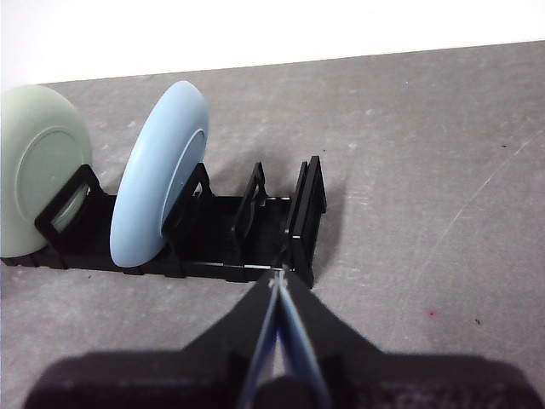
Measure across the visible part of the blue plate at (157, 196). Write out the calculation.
Physical size ~ 18.0 cm
Opposite edges: (118, 265), (196, 89)
Apparent size = sqrt((196 - 118)**2 + (265 - 89)**2) = 193 px
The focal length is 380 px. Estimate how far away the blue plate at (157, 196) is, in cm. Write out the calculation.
Distance from the camera = focal length * physical size / apparent size = 380 * 18.0 / 193 = 35.4 cm
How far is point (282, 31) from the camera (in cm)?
73.3
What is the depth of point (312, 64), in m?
0.744
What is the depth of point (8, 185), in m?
0.378
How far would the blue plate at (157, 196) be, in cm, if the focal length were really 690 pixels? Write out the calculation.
Distance from the camera = focal length * physical size / apparent size = 690 * 18.0 / 193 = 64.4 cm
